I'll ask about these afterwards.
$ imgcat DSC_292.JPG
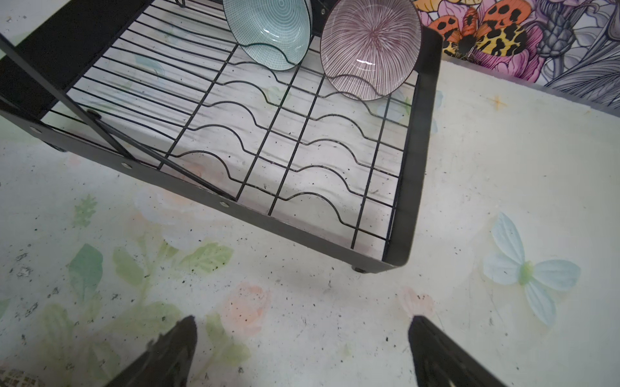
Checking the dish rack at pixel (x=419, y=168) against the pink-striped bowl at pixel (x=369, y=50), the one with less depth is the dish rack.
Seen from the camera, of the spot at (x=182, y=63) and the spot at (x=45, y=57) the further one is the spot at (x=182, y=63).
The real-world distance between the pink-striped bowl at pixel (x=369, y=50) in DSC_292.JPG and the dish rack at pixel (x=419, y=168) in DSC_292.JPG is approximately 18.2 centimeters.
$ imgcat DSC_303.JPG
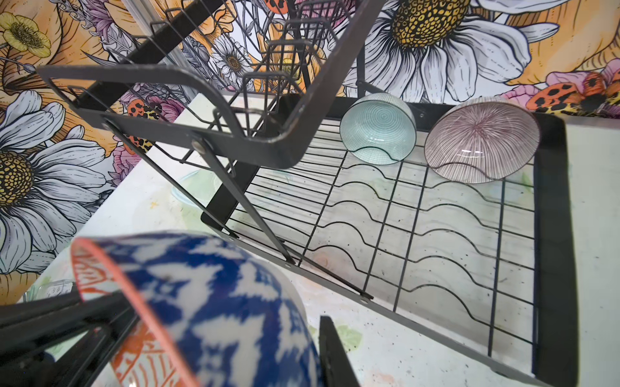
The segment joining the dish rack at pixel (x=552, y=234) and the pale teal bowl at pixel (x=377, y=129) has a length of 23.6 centimeters.
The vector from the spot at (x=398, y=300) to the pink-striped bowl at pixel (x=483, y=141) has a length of 23.9 centimeters.
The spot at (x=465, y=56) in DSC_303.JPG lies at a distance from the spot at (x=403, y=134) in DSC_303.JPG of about 17.6 centimeters.
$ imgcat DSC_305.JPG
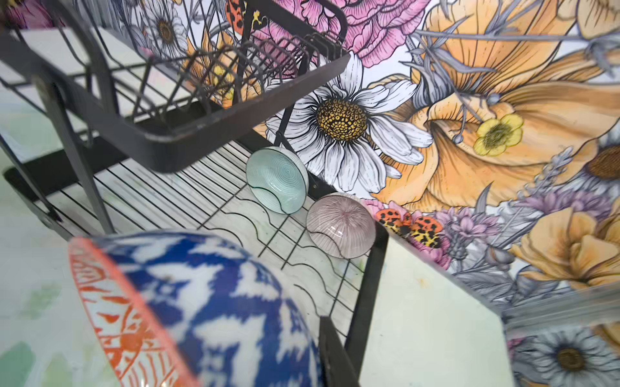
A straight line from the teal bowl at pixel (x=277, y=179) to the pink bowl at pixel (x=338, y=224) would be 13.6 centimeters long.
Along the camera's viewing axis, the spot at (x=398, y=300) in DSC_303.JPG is 26.7 centimeters out.
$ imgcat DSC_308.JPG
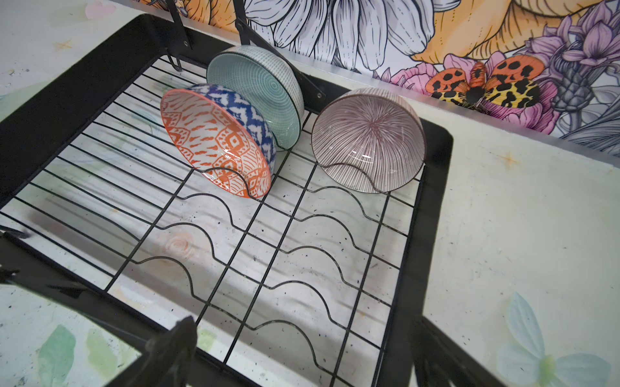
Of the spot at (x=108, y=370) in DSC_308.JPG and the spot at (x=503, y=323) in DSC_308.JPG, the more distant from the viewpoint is the spot at (x=503, y=323) in DSC_308.JPG.
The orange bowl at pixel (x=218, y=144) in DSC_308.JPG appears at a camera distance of 25.5 centimeters.
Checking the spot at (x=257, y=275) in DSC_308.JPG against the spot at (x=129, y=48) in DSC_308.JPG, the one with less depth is the spot at (x=257, y=275) in DSC_308.JPG.
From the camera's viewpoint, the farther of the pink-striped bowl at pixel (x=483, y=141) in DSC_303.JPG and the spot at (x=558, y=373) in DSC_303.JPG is the pink-striped bowl at pixel (x=483, y=141) in DSC_303.JPG.
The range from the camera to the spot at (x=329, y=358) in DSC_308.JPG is 20.8 centimeters.
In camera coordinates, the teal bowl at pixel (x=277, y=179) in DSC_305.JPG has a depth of 38.9 centimeters.
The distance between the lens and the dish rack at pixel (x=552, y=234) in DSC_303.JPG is 22.3 centimeters.
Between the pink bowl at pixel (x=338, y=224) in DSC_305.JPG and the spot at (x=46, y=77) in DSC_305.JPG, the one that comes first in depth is the spot at (x=46, y=77) in DSC_305.JPG.
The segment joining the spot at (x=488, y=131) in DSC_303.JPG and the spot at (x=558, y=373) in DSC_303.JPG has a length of 25.6 centimeters.
